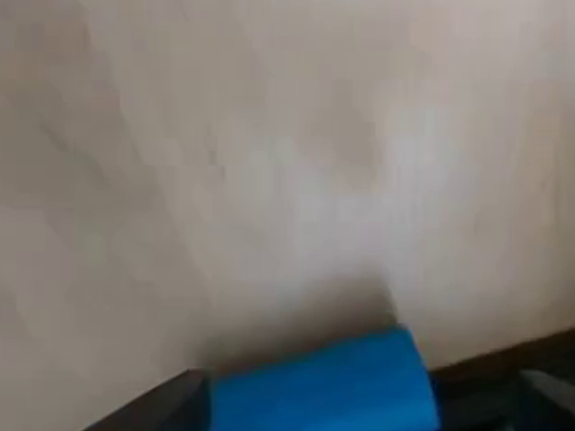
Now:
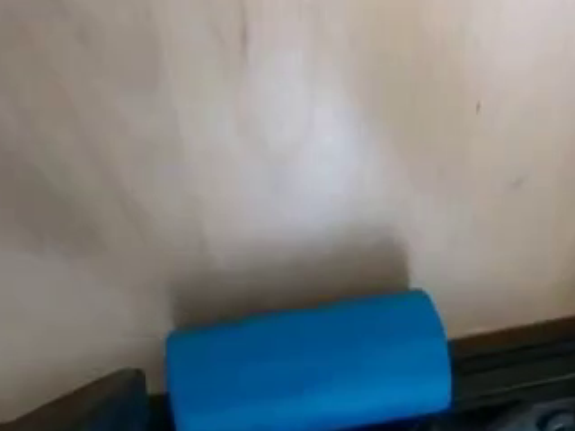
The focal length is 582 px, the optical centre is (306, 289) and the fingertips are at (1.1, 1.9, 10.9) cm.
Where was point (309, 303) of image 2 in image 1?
[309, 346]
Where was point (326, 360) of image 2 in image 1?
[320, 397]
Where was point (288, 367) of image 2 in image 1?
[290, 406]
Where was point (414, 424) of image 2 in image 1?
out of view
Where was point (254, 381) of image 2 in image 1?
[264, 422]
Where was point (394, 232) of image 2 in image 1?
[374, 277]
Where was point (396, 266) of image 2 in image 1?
[381, 304]
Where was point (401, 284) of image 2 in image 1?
[388, 320]
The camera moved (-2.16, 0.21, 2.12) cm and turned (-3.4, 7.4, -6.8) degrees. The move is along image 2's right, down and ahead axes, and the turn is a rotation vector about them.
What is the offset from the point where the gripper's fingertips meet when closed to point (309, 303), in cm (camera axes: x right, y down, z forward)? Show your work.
Match in image 1: (309, 346)
Lens distortion: small
With the camera's turn undone = (309, 346) rotated by (3.4, -7.4, 6.8) degrees = (229, 307)
Parallax in x = 229 - 309 = -80 px
Pixels from centre = 229 - 306 = -77 px
Depth = (focal length · move right - pixels from centre · move ahead) / parallax = (582 · (-2.16) - (-77) · 2.12) / (-80) = (-1257.12 - (-163.24)) / (-80) = -1093.88 / (-80) = 13.7 cm
Right of the camera = (x - centre x) · depth / focal length = (309 - 306) · 13.7 / 582 = 0.1 cm
Down from the camera = (y - centre y) · depth / focal length = (303 - 289) · 13.7 / 582 = 0.3 cm
Offset = (right, down, depth) - fingertips = (0.1, 0.3, 13.7) - (1.1, 1.9, 10.9) = (-1.0, -1.6, 2.8) cm
Would the fingertips close on that exact spot? no
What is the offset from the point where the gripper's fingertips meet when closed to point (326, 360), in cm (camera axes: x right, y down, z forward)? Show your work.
Match in image 1: (320, 397)
Lens distortion: small
With the camera's turn undone = (320, 397) rotated by (3.4, -7.4, 6.8) degrees = (234, 359)
Parallax in x = 234 - 326 = -92 px
Pixels from centre = 234 - 306 = -72 px
Depth = (focal length · move right - pixels from centre · move ahead) / parallax = (582 · (-2.16) - (-72) · 2.12) / (-92) = (-1257.12 - (-152.64)) / (-92) = -1104.48 / (-92) = 12.0 cm
Right of the camera = (x - centre x) · depth / focal length = (326 - 306) · 12.0 / 582 = 0.4 cm
Down from the camera = (y - centre y) · depth / focal length = (360 - 289) · 12.0 / 582 = 1.5 cm
Offset = (right, down, depth) - fingertips = (0.4, 1.5, 12.0) - (1.1, 1.9, 10.9) = (-0.7, -0.4, 1.1) cm
Would the fingertips close on that exact spot? maybe
